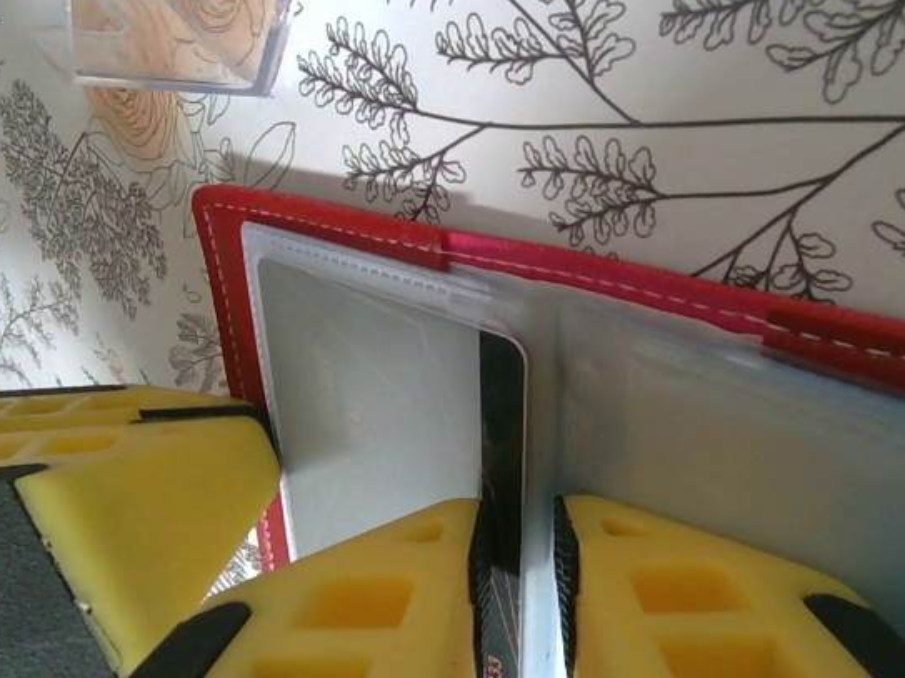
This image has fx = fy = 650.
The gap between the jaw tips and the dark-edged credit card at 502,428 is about 1.6 centimetres.
